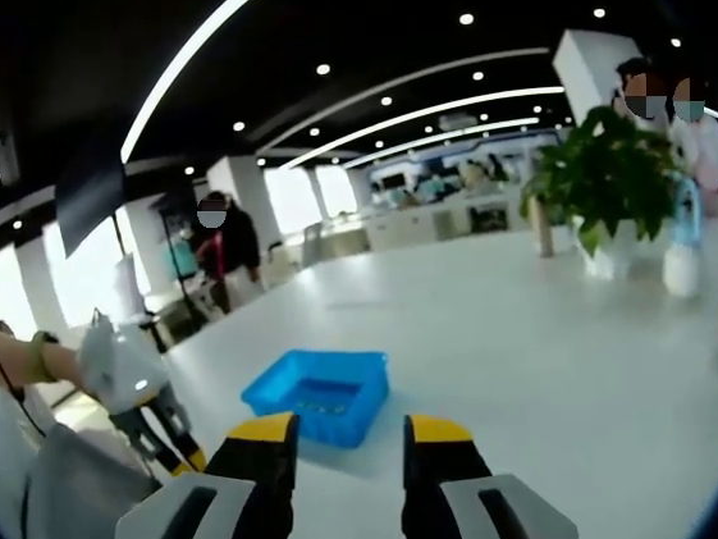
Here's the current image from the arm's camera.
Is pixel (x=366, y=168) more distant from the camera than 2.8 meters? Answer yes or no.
yes
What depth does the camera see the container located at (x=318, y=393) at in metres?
approx. 0.36 meters
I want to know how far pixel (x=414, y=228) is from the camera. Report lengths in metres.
approx. 2.68 meters
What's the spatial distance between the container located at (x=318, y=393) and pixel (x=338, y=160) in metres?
approx. 5.04 meters
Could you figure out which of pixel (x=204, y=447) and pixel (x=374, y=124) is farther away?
pixel (x=374, y=124)
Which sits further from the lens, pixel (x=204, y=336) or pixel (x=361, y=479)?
pixel (x=204, y=336)
